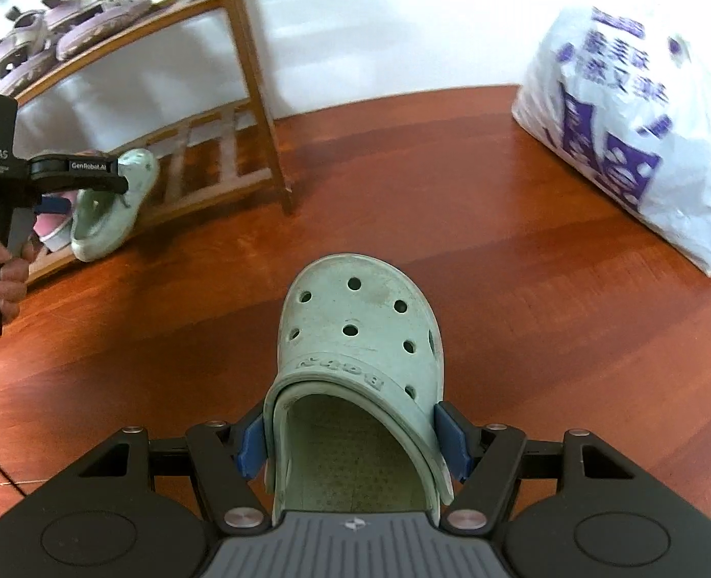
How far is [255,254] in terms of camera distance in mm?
395

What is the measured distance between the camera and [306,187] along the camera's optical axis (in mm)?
452

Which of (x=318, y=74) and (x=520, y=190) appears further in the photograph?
(x=318, y=74)

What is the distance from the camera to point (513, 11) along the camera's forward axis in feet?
1.566

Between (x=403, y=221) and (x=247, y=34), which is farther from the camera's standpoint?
(x=403, y=221)

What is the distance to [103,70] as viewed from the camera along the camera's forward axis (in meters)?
0.397

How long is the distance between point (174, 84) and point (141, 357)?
0.401m

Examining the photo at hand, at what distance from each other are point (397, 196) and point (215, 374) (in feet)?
0.900

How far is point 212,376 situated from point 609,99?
45.8 centimetres

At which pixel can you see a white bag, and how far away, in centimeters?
(639, 141), 27.9 centimeters

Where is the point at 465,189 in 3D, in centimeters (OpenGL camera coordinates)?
(12.9, 11.9, -42.7)

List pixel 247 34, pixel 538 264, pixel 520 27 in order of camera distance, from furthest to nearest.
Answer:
1. pixel 520 27
2. pixel 538 264
3. pixel 247 34

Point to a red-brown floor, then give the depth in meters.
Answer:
(419,187), 0.434 meters

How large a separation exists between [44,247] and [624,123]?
702 mm

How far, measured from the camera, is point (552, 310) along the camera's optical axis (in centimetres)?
32.5

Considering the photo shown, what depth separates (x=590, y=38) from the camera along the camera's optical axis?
0.830 ft

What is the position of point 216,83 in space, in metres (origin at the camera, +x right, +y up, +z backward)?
(-0.206, 0.312, -0.484)

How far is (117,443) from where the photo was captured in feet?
0.233

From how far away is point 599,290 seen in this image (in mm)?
333
